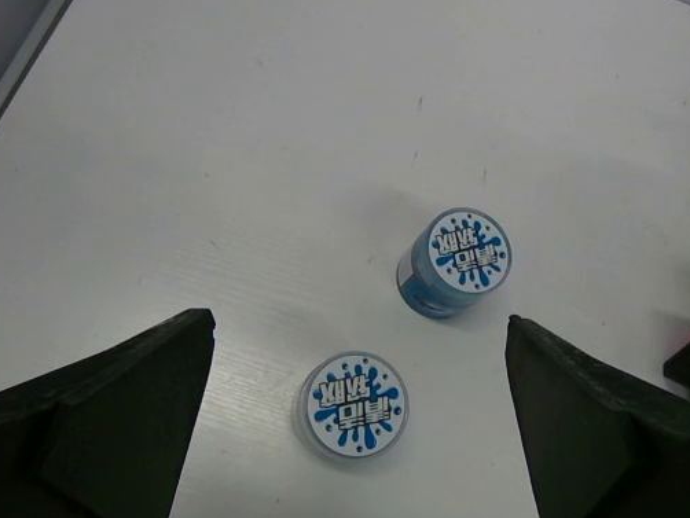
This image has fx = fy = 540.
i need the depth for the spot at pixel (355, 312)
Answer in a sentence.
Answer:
It's 0.404 m away.
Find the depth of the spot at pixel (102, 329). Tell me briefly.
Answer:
0.369 m, roughly.
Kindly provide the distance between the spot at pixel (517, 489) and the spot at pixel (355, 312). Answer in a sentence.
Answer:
It's about 0.175 m.
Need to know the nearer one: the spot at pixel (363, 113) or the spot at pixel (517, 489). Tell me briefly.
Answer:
The spot at pixel (517, 489), I think.
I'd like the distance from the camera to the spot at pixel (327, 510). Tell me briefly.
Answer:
0.356 m or so.
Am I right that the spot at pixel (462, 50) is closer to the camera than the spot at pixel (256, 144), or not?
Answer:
No
